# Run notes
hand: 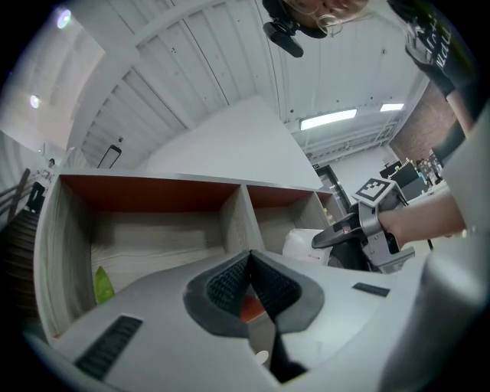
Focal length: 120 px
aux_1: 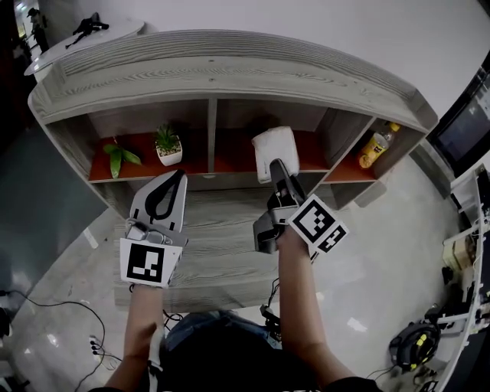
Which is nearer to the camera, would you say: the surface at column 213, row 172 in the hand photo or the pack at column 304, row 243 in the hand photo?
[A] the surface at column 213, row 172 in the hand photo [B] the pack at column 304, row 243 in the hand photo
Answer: B
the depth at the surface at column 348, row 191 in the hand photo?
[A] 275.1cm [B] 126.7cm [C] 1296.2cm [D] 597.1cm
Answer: A
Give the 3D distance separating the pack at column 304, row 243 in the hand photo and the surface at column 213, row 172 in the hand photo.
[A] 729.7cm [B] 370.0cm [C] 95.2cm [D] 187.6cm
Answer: C
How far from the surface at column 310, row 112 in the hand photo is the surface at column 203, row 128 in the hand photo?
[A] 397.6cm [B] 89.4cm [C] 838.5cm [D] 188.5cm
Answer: D
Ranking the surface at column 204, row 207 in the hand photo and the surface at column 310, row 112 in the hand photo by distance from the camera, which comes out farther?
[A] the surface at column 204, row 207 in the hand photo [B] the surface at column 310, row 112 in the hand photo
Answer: B
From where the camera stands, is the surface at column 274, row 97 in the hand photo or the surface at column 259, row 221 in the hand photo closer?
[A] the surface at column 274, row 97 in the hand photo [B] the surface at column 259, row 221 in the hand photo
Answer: B
